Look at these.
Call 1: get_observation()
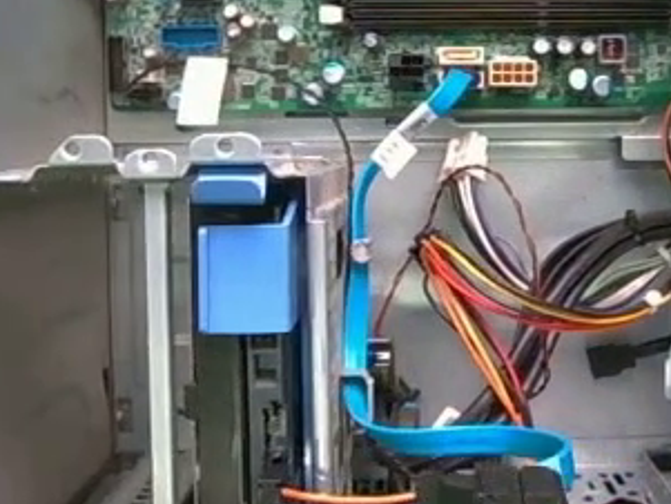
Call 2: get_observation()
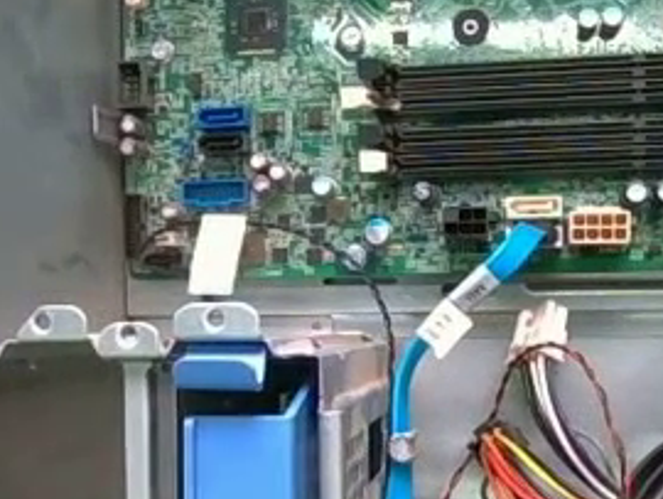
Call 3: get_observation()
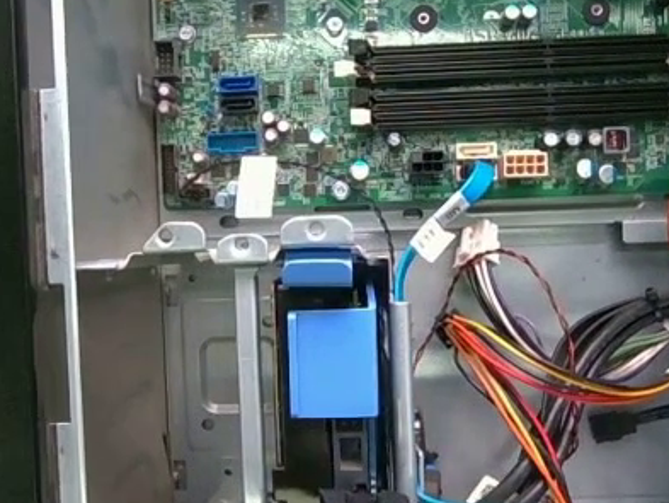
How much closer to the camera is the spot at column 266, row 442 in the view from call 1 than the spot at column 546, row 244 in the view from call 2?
0.08 m
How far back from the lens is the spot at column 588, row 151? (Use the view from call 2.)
0.31 m
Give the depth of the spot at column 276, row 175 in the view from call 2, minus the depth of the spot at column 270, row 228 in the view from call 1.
0.10 m
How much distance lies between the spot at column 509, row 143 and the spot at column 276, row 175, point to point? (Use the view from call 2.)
0.08 m
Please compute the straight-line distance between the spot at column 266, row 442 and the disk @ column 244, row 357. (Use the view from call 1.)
0.02 m
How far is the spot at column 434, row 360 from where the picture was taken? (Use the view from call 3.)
0.31 m
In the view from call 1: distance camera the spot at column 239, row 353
0.23 m
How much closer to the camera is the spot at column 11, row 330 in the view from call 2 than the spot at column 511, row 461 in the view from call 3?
0.04 m
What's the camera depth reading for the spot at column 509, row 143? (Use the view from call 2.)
0.31 m
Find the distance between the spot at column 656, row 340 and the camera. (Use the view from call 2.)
0.32 m
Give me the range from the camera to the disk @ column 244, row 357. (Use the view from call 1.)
0.23 m
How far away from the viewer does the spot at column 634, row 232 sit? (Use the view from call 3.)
0.30 m
